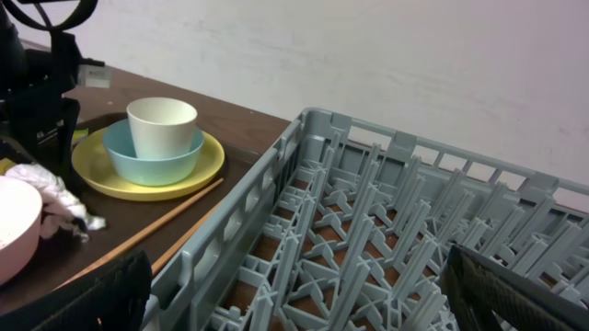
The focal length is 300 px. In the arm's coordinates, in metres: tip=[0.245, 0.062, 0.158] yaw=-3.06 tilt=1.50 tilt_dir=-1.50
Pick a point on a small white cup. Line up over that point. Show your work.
Small white cup: pixel (162, 116)
Going straight down, the gripper lands: below the picture
Offset right in the picture ≈ -0.151 m
Offset up in the picture ≈ 0.285 m
Picture right, in the arm's axes = (cos(yaw), sin(yaw)) = (cos(-3.06), sin(-3.06)) = (-0.997, -0.082)
Picture up, in the arm's axes = (-sin(yaw), cos(yaw)) = (0.082, -0.997)
Move = offset right × picture right + offset up × picture up = -0.151 × (-0.997, -0.082) + 0.285 × (0.082, -0.997) = (0.174, -0.272) m
Goal = tip + move = (0.245, 0.062) + (0.174, -0.272) = (0.419, -0.210) m
Length of the move = √(0.174² + (-0.272)²) = 0.323 m
Lined up before moving (within 0.02 m)? 0.323 ≥ 0.02, so no
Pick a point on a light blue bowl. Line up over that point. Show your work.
Light blue bowl: pixel (150, 173)
Going straight down, the gripper lands: below the picture
Offset right in the picture ≈ -0.147 m
Offset up in the picture ≈ 0.231 m
Picture right, in the arm's axes = (cos(yaw), sin(yaw)) = (cos(-3.06), sin(-3.06)) = (-0.997, -0.082)
Picture up, in the arm's axes = (-sin(yaw), cos(yaw)) = (0.082, -0.997)
Move = offset right × picture right + offset up × picture up = -0.147 × (-0.997, -0.082) + 0.231 × (0.082, -0.997) = (0.166, -0.218) m
Goal = tip + move = (0.245, 0.062) + (0.166, -0.218) = (0.411, -0.156) m
Length of the move = √(0.166² + (-0.218)²) = 0.274 m
Lined up before moving (within 0.02 m)? 0.274 ≥ 0.02, so no
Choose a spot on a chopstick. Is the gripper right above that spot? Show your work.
Chopstick: pixel (133, 243)
Going straight down, the gripper lands: below the picture
Offset right in the picture ≈ -0.130 m
Offset up in the picture ≈ 0.149 m
Picture right, in the arm's axes = (cos(yaw), sin(yaw)) = (cos(-3.06), sin(-3.06)) = (-0.997, -0.082)
Picture up, in the arm's axes = (-sin(yaw), cos(yaw)) = (0.082, -0.997)
Move = offset right × picture right + offset up × picture up = -0.130 × (-0.997, -0.082) + 0.149 × (0.082, -0.997) = (0.142, -0.138) m
Goal = tip + move = (0.245, 0.062) + (0.142, -0.138) = (0.387, -0.076) m
Length of the move = √(0.142² + (-0.138)²) = 0.198 m
Lined up (within 0.02 m)? 0.198 ≥ 0.02, so no
